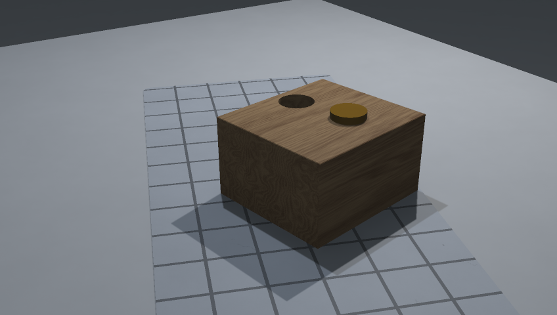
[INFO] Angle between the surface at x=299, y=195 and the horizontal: 90 deg
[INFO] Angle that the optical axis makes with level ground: 27 deg
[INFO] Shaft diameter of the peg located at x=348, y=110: 0.031m
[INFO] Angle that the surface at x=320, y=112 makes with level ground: 0 deg
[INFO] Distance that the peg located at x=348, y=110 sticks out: 0.006m
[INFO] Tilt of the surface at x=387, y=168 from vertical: 0 deg
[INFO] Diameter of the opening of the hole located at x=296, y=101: 0.032m
